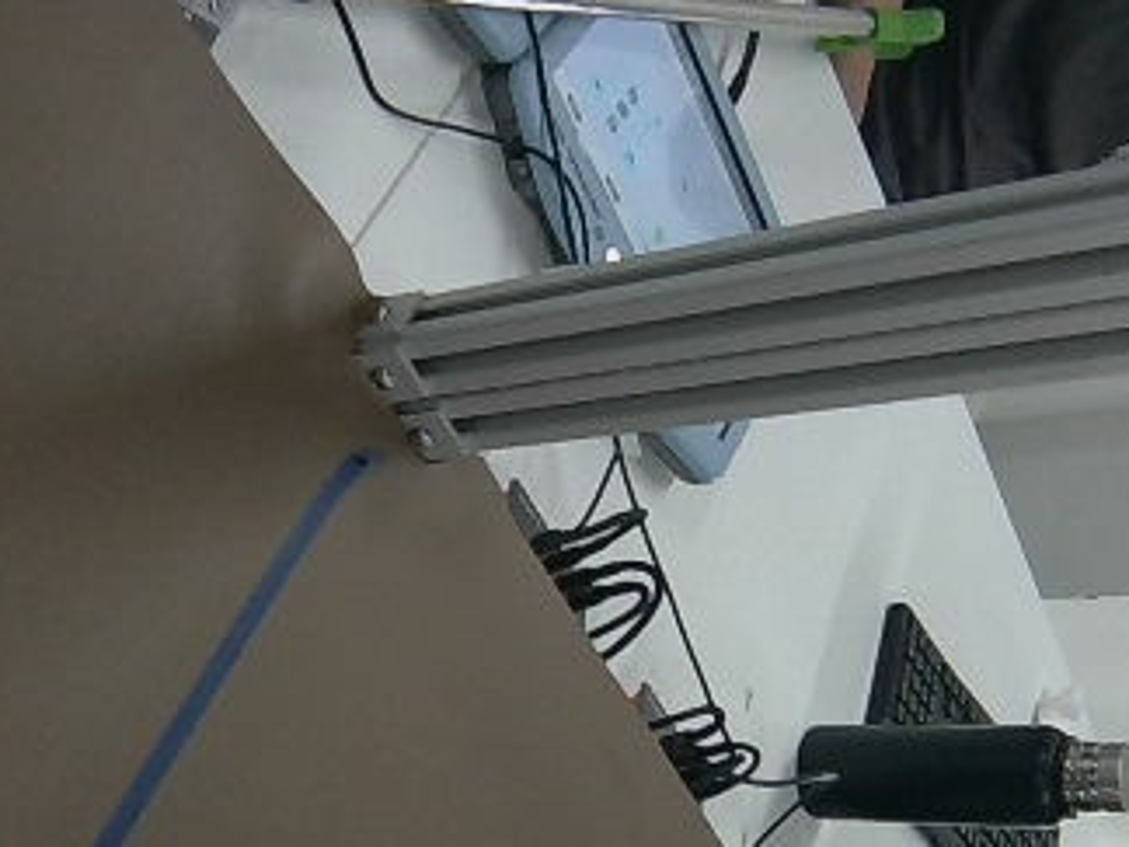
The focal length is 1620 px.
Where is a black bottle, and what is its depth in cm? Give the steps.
Pixel: (918, 775)
Endpoints: (966, 726), (966, 824)
Size in pixels = 824 - 726 = 98 px
Real size ≈ 6.8 cm
Distance = focal length · real size / size in pixels = 1620 · 6.8 / 98 = 112.4 cm
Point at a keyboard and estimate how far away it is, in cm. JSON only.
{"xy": [935, 695], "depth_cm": 146.6}
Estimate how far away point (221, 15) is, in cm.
66.9
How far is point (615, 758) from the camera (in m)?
0.840
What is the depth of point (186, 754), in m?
0.580
